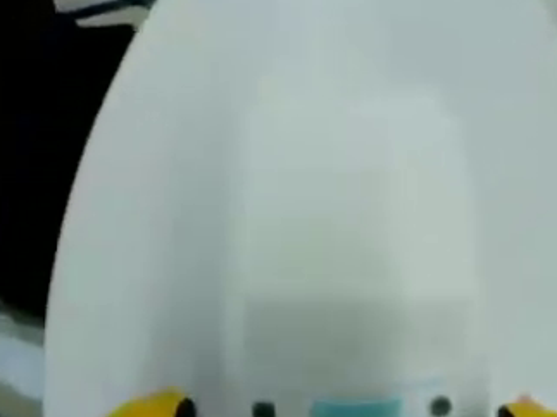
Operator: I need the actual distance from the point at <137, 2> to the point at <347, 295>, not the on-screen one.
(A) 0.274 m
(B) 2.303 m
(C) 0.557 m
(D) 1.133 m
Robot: C
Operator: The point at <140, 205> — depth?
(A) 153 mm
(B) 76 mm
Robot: A
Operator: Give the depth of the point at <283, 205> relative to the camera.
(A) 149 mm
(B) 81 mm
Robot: A
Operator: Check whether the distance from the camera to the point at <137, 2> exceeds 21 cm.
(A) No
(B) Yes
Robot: B
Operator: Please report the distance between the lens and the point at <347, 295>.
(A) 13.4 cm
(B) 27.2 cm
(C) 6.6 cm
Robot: A
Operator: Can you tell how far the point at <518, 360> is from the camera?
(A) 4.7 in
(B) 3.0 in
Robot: A
